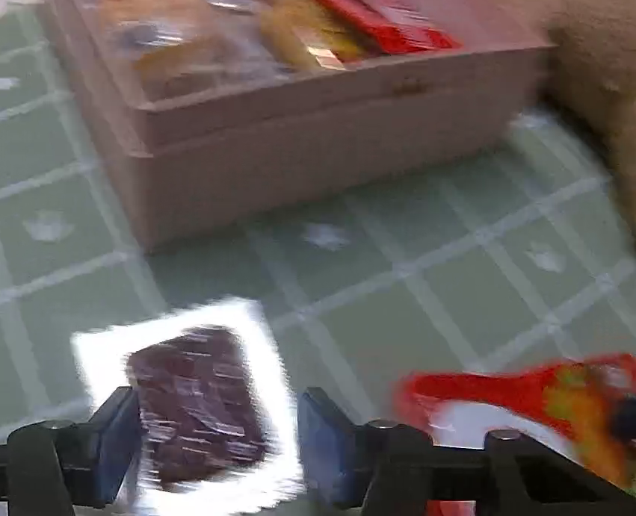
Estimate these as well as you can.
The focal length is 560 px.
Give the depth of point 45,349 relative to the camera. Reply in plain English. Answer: Seen from the camera, point 45,349 lies at a depth of 168 millimeters.
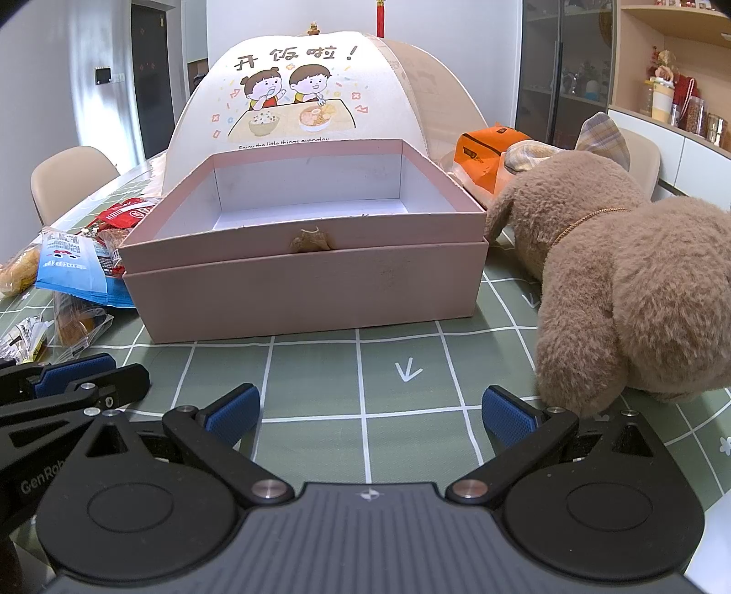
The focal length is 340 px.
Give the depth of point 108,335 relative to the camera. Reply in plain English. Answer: Seen from the camera, point 108,335 lies at a depth of 189 millimeters.
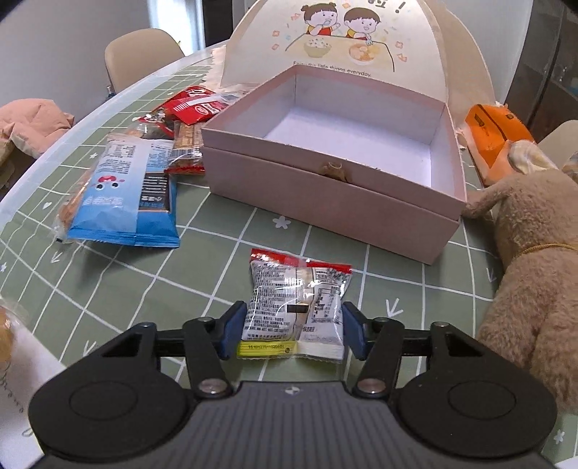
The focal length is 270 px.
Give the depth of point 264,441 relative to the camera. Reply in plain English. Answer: Seen from the camera, point 264,441 lies at a depth of 40 millimeters.
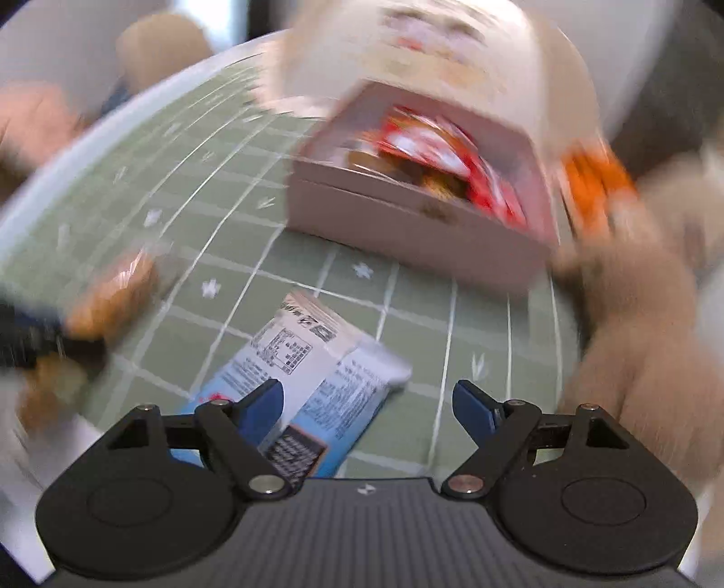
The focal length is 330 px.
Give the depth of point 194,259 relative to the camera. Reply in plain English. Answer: Seen from the camera, point 194,259 lies at a depth of 231 millimeters.
